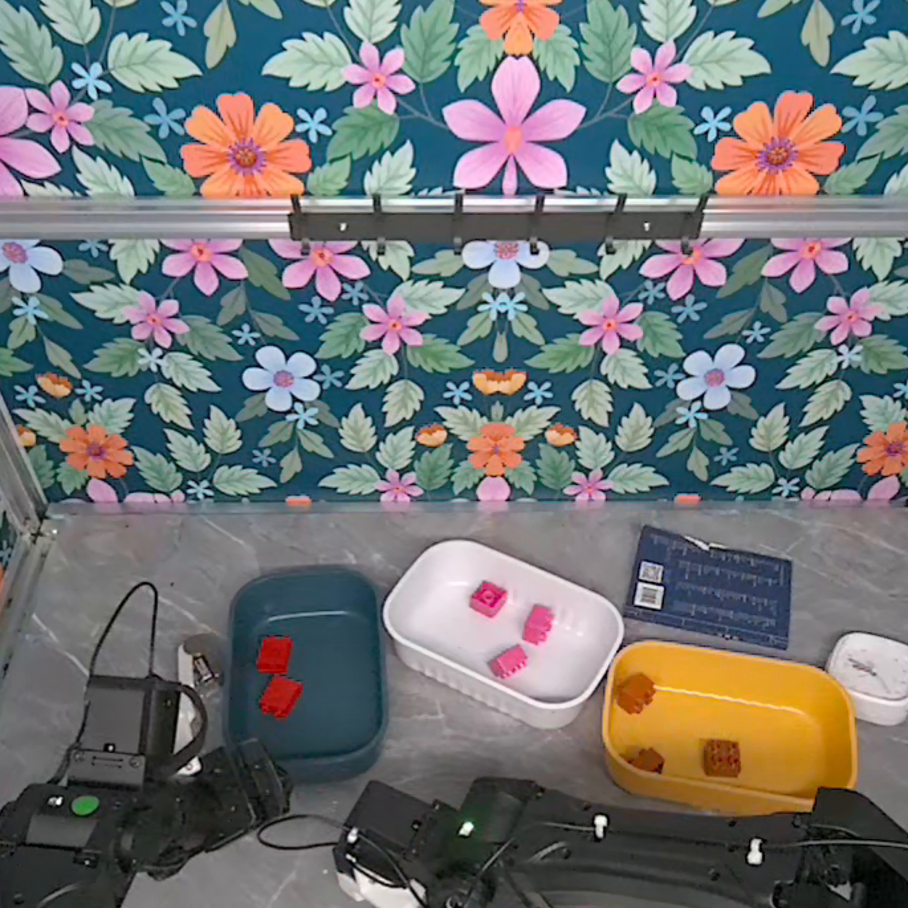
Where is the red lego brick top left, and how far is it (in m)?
(280, 701), 1.034 m
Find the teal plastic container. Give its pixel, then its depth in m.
(337, 699), 1.034 m
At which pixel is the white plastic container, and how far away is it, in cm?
(552, 672), 106.4 cm
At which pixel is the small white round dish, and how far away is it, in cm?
(883, 676), 102.4 cm
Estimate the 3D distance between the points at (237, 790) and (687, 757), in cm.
47.8
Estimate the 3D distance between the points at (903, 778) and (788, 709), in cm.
12.9
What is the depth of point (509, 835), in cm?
61.1
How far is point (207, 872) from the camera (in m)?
0.921
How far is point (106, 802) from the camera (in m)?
0.583
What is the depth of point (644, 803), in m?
0.952
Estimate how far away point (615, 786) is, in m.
0.971
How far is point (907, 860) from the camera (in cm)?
49.9
